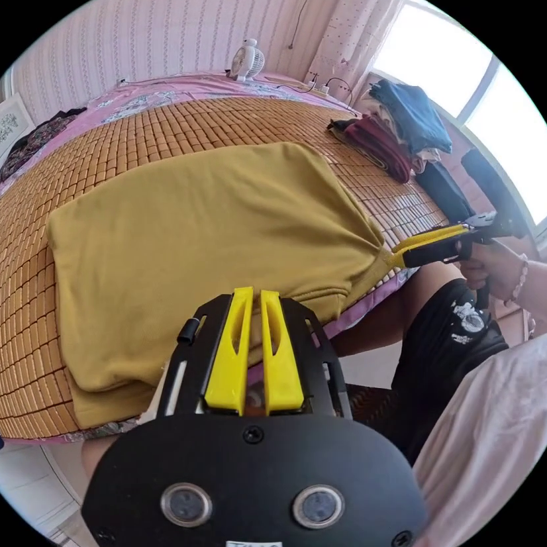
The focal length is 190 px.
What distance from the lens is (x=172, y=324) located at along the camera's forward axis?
0.520 ft

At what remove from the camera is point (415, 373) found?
0.238 meters

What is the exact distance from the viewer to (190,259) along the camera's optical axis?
0.189 metres

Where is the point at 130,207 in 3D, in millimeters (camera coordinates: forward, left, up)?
(181, 174, 86)

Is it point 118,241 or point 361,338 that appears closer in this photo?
point 118,241

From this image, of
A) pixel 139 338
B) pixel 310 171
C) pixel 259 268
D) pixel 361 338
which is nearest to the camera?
pixel 139 338

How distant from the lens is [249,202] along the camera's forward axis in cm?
23.5

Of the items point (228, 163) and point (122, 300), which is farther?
point (228, 163)

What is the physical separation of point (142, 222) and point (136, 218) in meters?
0.010

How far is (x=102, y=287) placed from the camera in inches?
5.67

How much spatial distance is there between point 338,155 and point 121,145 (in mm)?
562

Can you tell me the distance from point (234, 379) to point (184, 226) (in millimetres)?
189

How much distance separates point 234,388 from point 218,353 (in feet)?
0.059

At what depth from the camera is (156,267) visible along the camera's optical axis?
175 millimetres

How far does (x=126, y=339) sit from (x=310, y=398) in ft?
0.581

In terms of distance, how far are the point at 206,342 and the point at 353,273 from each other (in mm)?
210

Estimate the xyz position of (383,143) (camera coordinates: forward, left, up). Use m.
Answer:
(0.427, -0.335, 0.393)

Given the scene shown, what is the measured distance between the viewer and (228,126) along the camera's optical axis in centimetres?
40.0

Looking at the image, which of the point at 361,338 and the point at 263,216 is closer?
the point at 263,216

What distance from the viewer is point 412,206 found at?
0.436 m

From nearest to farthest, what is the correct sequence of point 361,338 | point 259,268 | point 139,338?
point 139,338 < point 259,268 < point 361,338

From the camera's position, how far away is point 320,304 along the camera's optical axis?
0.653ft

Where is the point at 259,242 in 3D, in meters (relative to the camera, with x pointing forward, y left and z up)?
(0.218, 0.016, 0.036)
